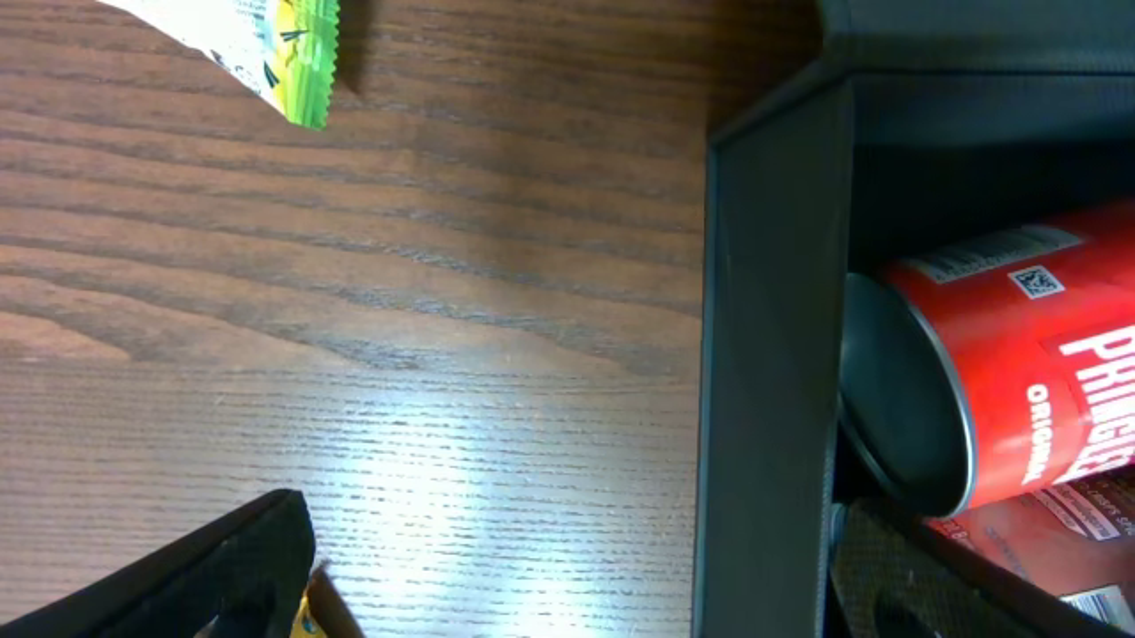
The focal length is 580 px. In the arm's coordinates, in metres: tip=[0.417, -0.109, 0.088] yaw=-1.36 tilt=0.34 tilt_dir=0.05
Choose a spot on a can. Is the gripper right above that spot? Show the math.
Can: pixel (986, 357)
Where the gripper would land: (552, 384)
Offset right in the picture ≈ 0.093 m
Offset up in the picture ≈ 0.022 m
Picture right, in the arm's axes = (cos(yaw), sin(yaw)) = (cos(-1.36), sin(-1.36)) = (0.209, -0.978)
Picture up, in the arm's axes = (-sin(yaw), cos(yaw)) = (0.978, 0.209)
Move = offset right × picture right + offset up × picture up = 0.093 × (0.209, -0.978) + 0.022 × (0.978, 0.209) = (0.041, -0.086) m
New position = tip + move = (0.417, -0.109) + (0.041, -0.086) = (0.458, -0.195) m
Distance to move = √(0.041² + (-0.086)²) = 0.095 m
Lined up (within 0.02 m)? 0.095 ≥ 0.02, so no
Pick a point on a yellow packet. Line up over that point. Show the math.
Yellow packet: pixel (270, 38)
Where the gripper would land: (552, 384)
Offset right in the picture ≈ -0.072 m
Offset up in the picture ≈ 0.096 m
Picture right, in the arm's axes = (cos(yaw), sin(yaw)) = (cos(-1.36), sin(-1.36)) = (0.209, -0.978)
Picture up, in the arm's axes = (-sin(yaw), cos(yaw)) = (0.978, 0.209)
Move = offset right × picture right + offset up × picture up = -0.072 × (0.209, -0.978) + 0.096 × (0.978, 0.209) = (0.079, 0.090) m
New position = tip + move = (0.417, -0.109) + (0.079, 0.090) = (0.496, -0.019) m
Distance to move = √(0.079² + 0.090²) = 0.120 m
Already lined up (within 0.02 m)? 0.120 ≥ 0.02, so no
